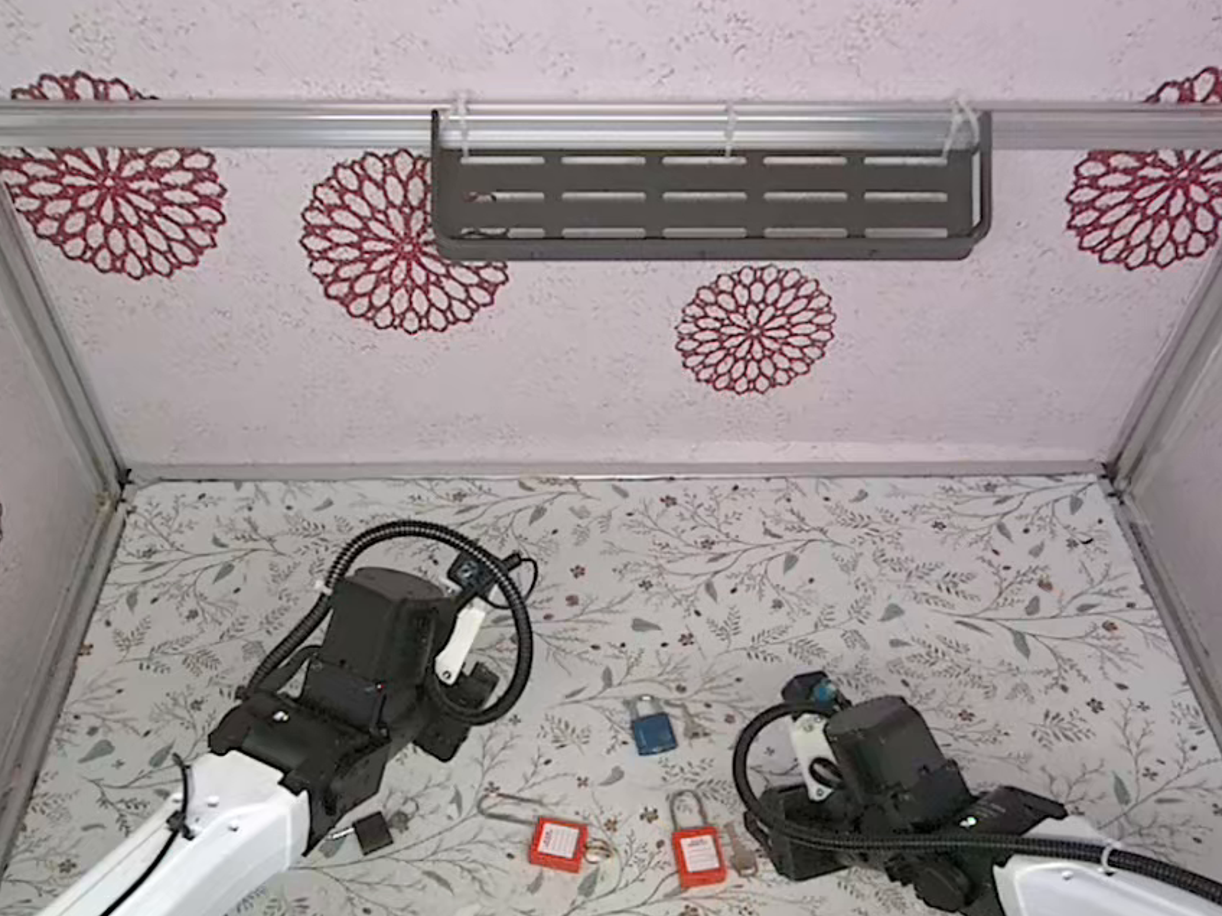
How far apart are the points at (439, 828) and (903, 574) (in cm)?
55.9
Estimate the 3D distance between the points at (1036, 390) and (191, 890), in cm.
105.7
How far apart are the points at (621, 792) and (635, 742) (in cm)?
5.1
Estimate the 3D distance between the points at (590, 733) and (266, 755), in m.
0.49
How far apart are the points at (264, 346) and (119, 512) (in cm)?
27.3
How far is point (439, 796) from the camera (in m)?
0.98
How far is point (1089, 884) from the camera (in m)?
0.57
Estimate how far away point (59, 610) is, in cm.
117.2
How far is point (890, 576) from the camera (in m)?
1.15
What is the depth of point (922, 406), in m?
1.23
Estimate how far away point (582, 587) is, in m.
1.14
